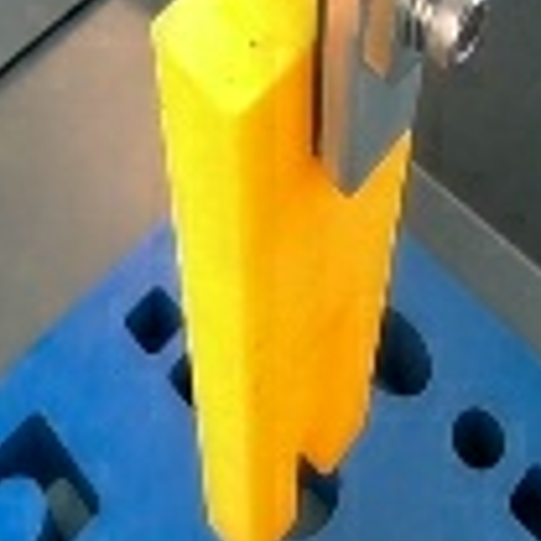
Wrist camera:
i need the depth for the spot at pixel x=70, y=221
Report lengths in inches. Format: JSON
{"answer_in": 18.8}
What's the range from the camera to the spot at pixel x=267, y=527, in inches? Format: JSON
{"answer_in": 9.3}
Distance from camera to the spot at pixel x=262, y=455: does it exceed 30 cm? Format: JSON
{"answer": false}
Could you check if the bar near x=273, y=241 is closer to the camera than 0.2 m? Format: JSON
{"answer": true}
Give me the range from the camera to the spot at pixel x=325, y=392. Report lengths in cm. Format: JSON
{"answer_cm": 22.0}
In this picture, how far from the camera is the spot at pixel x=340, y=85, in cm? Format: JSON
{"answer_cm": 13.3}
